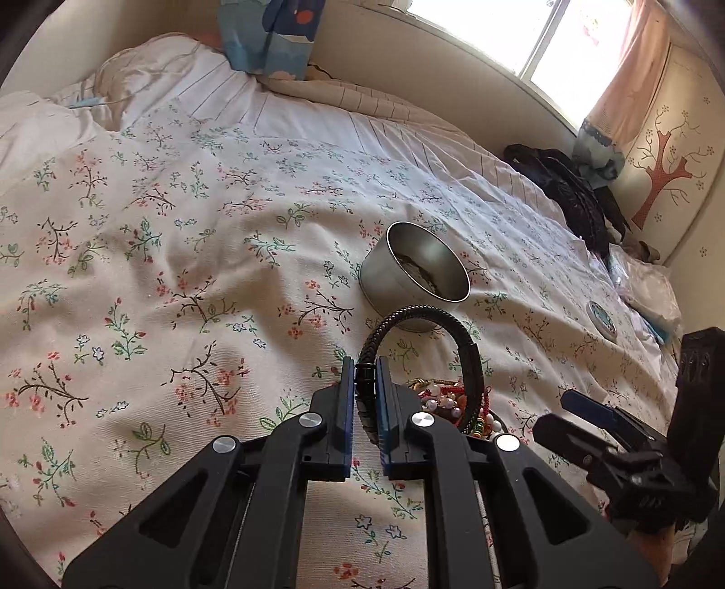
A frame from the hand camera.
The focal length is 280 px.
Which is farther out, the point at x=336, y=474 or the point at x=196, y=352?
point at x=196, y=352

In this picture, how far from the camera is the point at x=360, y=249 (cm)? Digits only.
29.2

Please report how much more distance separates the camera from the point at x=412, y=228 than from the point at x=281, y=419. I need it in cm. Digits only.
14.2

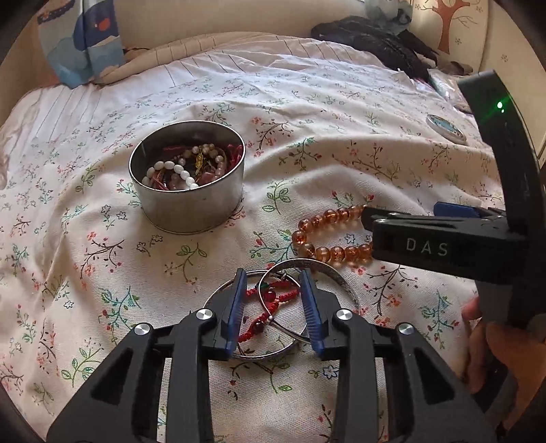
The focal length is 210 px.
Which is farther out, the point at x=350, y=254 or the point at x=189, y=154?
point at x=189, y=154

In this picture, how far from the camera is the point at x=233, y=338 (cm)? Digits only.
7.4

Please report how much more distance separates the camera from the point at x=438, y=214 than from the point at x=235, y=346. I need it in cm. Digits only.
9.2

